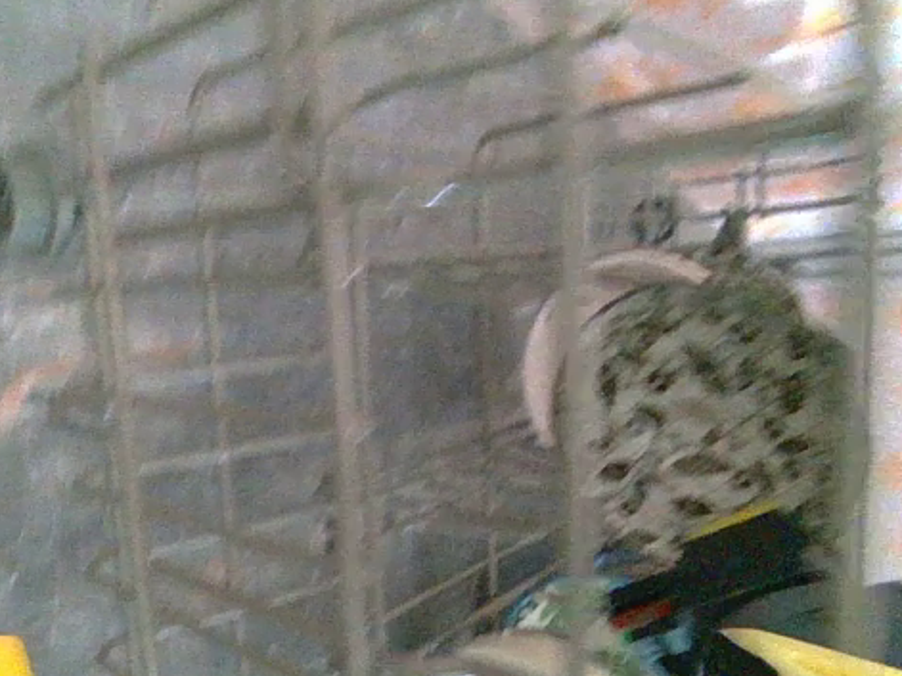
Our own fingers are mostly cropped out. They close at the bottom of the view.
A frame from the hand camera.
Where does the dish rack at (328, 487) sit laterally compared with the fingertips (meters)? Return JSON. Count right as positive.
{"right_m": -0.017}

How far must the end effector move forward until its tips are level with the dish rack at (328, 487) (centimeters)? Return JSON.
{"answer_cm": 23.8}

